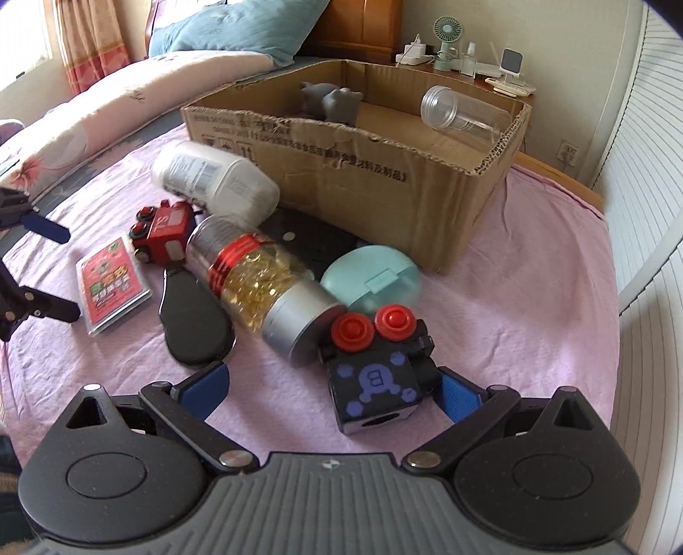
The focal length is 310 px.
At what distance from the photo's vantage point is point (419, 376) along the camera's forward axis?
11.8 centimetres

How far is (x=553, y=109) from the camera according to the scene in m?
0.799

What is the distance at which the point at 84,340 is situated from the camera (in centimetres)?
16.5

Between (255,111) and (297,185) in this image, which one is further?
(255,111)

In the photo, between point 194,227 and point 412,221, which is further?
point 194,227

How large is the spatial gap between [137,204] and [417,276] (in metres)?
0.266

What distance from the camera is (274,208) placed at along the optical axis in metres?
0.224

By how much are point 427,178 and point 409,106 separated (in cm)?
26.8

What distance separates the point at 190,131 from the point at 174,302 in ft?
0.540

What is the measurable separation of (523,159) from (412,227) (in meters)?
0.261

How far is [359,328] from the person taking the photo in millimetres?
136

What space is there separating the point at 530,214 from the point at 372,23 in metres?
1.013

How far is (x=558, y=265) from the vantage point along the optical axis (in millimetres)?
198

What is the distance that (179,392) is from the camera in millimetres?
91

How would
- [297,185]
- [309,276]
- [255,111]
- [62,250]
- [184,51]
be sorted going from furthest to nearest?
1. [184,51]
2. [255,111]
3. [62,250]
4. [297,185]
5. [309,276]

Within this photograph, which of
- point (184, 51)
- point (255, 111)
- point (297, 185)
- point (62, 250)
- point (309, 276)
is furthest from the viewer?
point (184, 51)

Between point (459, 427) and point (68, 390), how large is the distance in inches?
8.39

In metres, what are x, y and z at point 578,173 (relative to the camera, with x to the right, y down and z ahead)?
(0.965, -0.463, 0.887)

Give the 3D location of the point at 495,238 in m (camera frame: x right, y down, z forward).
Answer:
(0.126, -0.041, 0.217)

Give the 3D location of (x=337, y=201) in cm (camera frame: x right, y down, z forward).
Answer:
(0.5, -5.7, 19.5)

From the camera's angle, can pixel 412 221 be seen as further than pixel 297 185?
No

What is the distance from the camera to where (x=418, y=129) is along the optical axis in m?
0.309

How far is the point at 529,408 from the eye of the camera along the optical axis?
0.074m
